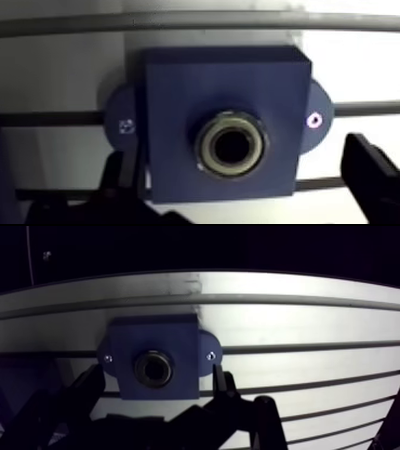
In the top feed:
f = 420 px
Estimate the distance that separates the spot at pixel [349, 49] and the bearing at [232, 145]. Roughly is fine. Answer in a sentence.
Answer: distance from the spot at pixel [349, 49] to the bearing at [232, 145] is roughly 8 centimetres
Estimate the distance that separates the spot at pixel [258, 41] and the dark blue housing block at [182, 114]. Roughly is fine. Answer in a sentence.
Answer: distance from the spot at pixel [258, 41] to the dark blue housing block at [182, 114] is roughly 5 centimetres
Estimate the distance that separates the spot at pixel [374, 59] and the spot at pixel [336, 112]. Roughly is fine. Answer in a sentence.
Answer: distance from the spot at pixel [374, 59] to the spot at pixel [336, 112] is roughly 4 centimetres
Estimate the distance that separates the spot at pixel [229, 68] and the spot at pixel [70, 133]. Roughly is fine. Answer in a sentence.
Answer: distance from the spot at pixel [229, 68] to the spot at pixel [70, 133] is roughly 9 centimetres
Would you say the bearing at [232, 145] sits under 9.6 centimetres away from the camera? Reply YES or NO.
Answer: NO
